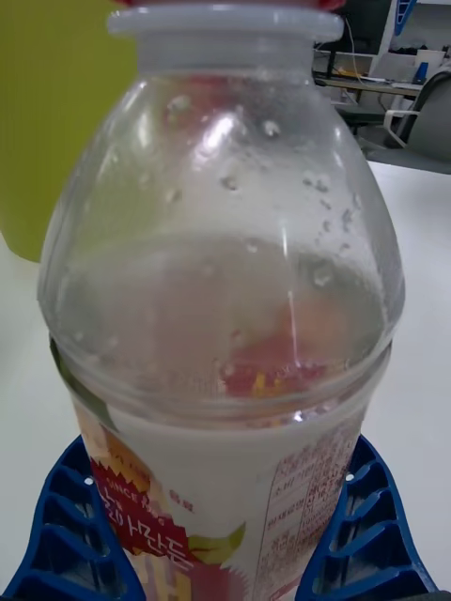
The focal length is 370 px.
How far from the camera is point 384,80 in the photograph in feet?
10.14

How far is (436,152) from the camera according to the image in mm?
2219

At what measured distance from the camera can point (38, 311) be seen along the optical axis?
0.947 ft

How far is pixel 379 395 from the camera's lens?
242mm

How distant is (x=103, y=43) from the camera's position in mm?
249

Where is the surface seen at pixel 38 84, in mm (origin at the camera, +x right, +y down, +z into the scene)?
(-127, -149, 248)

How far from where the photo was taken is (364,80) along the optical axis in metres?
3.20

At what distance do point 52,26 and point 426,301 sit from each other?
1.165 ft

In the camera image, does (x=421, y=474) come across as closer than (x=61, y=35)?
Yes

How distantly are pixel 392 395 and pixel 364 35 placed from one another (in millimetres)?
3402

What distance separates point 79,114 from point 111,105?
0.03 m

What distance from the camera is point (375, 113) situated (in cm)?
310.6

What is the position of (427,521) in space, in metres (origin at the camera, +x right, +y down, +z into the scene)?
(0.100, 0.108, 0.180)

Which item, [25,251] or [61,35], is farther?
[25,251]

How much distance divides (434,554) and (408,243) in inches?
13.42

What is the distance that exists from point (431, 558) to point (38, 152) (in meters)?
0.35

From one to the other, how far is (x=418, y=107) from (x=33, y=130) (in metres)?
2.78

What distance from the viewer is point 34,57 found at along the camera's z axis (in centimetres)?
23.8

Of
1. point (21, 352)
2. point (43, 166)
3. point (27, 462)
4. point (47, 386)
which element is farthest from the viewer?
point (43, 166)

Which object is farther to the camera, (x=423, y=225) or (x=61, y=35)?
(x=423, y=225)

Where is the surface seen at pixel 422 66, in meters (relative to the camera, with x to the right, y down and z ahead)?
(1.530, -1.827, 2.825)

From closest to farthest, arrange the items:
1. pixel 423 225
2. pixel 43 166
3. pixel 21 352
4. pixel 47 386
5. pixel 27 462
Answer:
pixel 27 462, pixel 47 386, pixel 21 352, pixel 43 166, pixel 423 225

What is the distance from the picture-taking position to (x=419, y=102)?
235.3 cm
